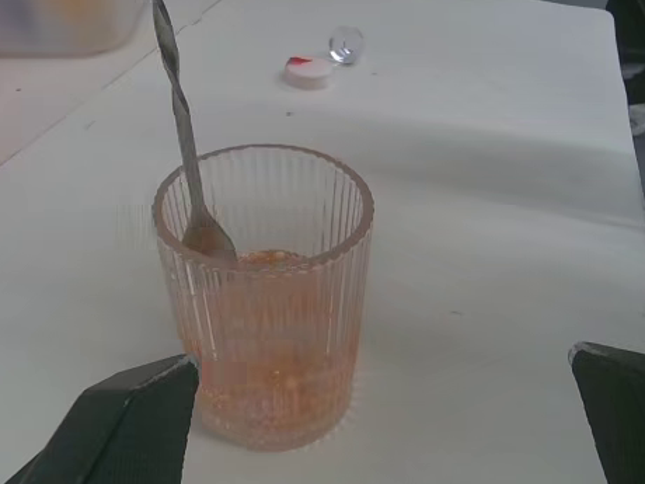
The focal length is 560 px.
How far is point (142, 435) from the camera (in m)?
0.075
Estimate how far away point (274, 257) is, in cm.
20.5
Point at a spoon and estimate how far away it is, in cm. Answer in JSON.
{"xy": [206, 239], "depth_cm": 18.1}
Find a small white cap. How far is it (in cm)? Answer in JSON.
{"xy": [303, 72], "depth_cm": 43.0}
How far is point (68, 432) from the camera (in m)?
0.069
